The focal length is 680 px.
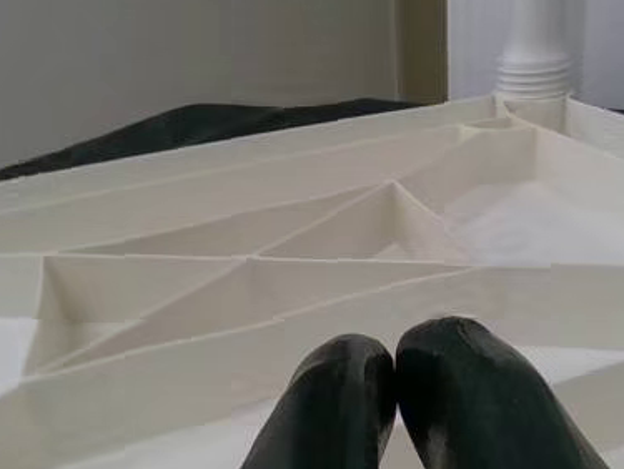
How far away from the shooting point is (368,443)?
6.9 centimetres

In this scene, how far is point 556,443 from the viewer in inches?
2.54

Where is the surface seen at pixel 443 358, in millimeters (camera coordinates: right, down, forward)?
(16, 15, 83)

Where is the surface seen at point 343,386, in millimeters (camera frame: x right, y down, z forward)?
(4, 17, 76)

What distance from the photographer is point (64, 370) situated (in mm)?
179

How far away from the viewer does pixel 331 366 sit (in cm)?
8.1

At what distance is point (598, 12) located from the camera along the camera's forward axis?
0.498 metres

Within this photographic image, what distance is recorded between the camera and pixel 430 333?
3.60 inches

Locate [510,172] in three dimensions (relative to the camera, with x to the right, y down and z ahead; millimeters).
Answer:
(109, -34, 371)

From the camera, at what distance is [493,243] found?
286mm

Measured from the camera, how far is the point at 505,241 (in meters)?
0.288

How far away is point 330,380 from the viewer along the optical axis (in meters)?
0.077
